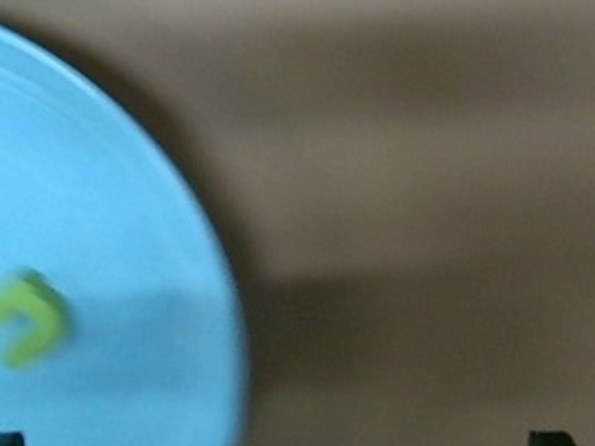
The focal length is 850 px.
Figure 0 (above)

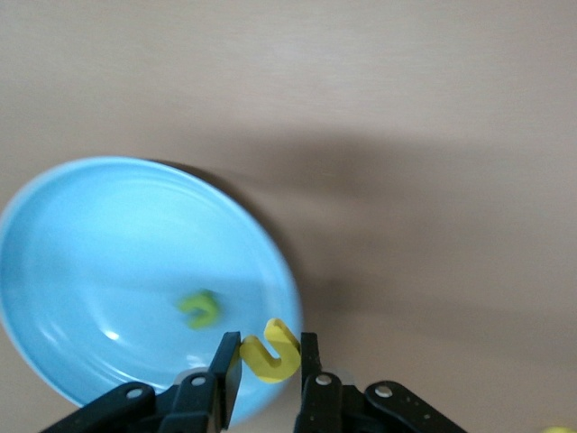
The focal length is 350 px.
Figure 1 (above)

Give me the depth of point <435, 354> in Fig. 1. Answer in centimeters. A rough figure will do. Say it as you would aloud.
Twenty-four centimetres.

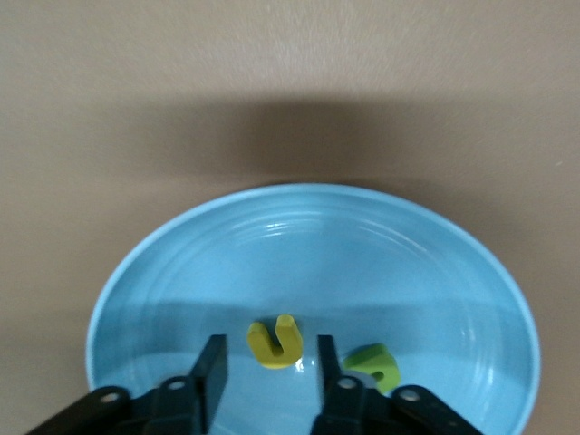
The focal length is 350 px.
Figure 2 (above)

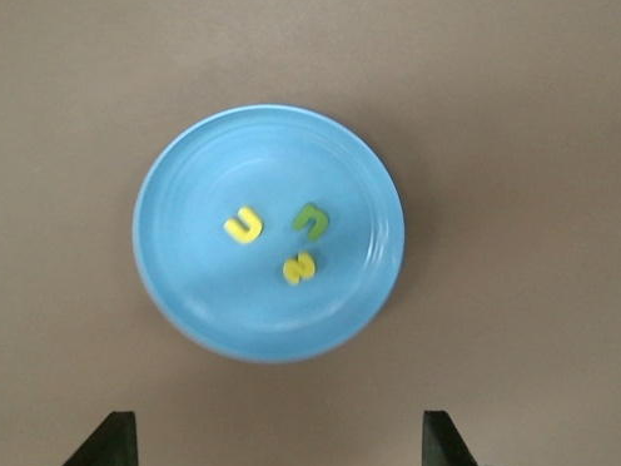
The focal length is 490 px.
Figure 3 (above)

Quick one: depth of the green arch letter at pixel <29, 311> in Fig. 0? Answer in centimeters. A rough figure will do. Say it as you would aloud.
Twenty-five centimetres.

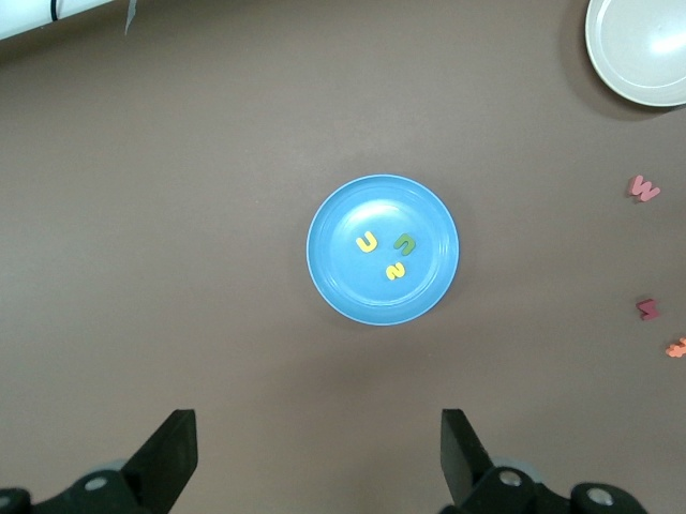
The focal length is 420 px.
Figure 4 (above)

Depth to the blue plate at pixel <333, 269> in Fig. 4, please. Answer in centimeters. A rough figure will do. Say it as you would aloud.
Fifty-six centimetres.

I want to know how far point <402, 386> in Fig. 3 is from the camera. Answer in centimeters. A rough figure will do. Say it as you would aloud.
Forty-three centimetres.

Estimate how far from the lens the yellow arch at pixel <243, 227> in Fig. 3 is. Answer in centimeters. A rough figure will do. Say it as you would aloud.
Thirty-seven centimetres.

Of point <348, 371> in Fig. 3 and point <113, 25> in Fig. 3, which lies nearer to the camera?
Point <113, 25> in Fig. 3.

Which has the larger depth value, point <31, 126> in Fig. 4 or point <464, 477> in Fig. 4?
Point <31, 126> in Fig. 4.

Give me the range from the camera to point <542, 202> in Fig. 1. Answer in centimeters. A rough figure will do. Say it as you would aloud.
Twenty centimetres.

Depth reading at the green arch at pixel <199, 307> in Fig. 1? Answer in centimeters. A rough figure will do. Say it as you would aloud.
Twenty-three centimetres.

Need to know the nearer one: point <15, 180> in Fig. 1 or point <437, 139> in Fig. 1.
Point <437, 139> in Fig. 1.

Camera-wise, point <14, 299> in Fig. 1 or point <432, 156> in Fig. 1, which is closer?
Point <432, 156> in Fig. 1.

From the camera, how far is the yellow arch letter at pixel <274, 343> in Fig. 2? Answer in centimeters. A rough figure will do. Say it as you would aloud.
Seventeen centimetres.

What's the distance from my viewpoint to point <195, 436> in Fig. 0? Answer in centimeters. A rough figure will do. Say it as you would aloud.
Twenty-five centimetres.

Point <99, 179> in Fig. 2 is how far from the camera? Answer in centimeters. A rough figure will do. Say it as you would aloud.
Fifteen centimetres.

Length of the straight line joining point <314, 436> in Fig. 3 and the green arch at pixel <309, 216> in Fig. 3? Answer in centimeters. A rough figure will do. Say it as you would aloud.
Twenty-one centimetres.

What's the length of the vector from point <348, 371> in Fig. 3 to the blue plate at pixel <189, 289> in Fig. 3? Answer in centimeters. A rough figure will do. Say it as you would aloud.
Fifteen centimetres.

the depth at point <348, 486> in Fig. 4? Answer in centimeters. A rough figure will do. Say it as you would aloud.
Sixty centimetres.

